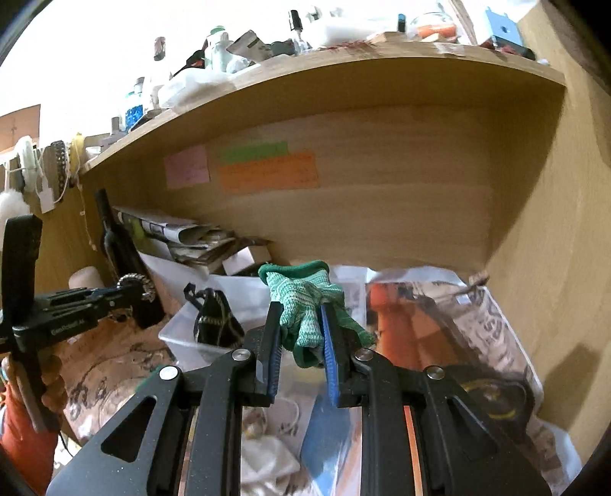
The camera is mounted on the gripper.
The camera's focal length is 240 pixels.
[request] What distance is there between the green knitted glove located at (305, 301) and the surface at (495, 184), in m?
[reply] Approx. 0.375 m.
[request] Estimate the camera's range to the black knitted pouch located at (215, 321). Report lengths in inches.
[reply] Approx. 10.8 in.
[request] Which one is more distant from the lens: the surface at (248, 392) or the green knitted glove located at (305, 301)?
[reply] The green knitted glove located at (305, 301).
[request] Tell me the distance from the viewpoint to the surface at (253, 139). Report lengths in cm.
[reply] Approx. 39.6 cm.
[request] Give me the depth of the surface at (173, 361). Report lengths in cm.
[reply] Approx. 29.8 cm.
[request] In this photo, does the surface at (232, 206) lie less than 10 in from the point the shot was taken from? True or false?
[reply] False.
